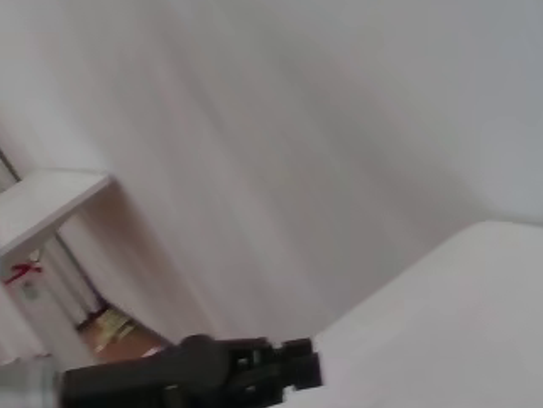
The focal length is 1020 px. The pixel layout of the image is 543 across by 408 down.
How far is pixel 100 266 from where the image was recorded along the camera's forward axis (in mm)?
2607

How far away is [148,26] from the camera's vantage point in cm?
135.6

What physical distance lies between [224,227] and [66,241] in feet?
4.69

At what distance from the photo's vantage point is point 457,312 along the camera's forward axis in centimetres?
80.8

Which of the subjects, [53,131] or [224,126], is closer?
[224,126]

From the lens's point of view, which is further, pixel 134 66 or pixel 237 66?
pixel 134 66

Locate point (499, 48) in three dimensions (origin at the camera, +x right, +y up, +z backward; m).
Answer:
(0.172, 0.117, -0.770)

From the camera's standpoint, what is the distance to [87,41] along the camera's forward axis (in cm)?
160.7

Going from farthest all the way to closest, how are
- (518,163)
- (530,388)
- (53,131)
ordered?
(53,131) > (518,163) > (530,388)

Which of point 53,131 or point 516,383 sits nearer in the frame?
point 516,383

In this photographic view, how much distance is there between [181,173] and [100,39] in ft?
0.79

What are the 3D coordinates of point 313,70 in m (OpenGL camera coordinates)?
(0.043, 0.136, -1.036)

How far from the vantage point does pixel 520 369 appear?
2.283 feet

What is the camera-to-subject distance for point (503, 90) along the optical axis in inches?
31.52

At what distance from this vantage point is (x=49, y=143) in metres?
2.26

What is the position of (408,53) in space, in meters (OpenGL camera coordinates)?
(0.118, 0.129, -0.875)

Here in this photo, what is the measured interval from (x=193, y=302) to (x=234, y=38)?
3.086 ft

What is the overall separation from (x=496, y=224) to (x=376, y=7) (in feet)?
0.72

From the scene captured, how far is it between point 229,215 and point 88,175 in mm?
677

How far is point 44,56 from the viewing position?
1.86 metres

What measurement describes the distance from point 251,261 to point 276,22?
0.59 m

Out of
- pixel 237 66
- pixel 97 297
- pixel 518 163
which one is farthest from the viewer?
pixel 97 297

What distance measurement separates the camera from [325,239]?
1.27 meters
